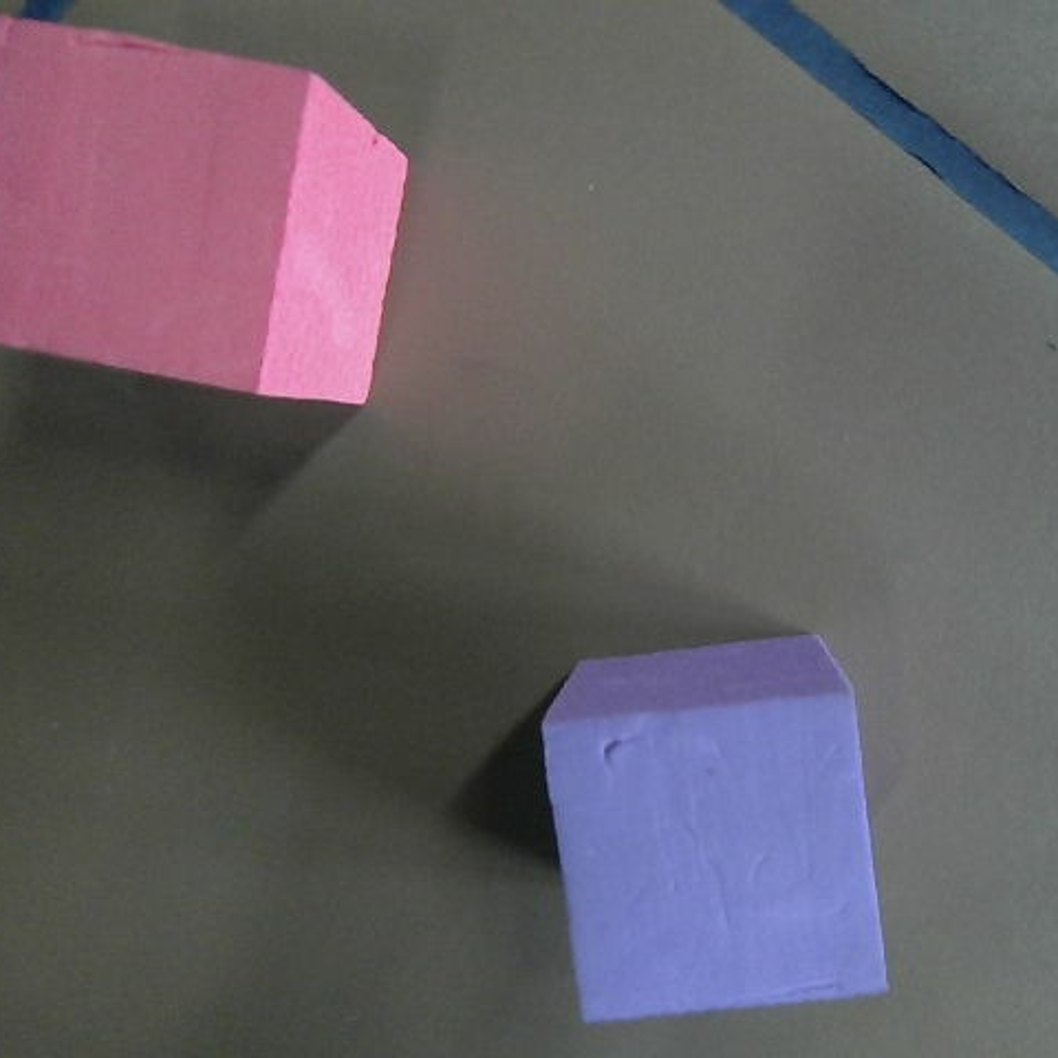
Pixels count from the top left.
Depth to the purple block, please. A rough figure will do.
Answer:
193 mm
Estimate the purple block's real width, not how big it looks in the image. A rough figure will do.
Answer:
58 mm
